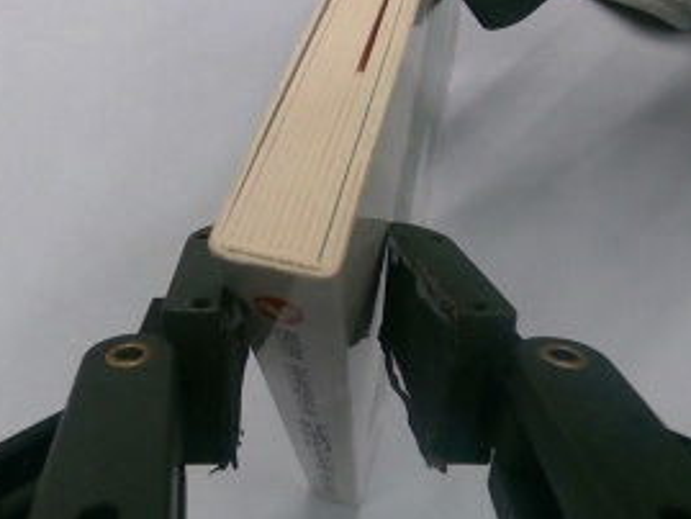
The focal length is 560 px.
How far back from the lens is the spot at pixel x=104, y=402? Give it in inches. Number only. 2.4
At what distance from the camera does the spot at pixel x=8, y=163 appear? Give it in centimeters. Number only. 22.6
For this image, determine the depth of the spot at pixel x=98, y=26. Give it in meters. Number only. 0.278
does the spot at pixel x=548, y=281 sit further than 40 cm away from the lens no
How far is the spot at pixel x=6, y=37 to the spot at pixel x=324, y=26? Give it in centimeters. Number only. 25.4
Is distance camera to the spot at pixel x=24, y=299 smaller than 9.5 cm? no
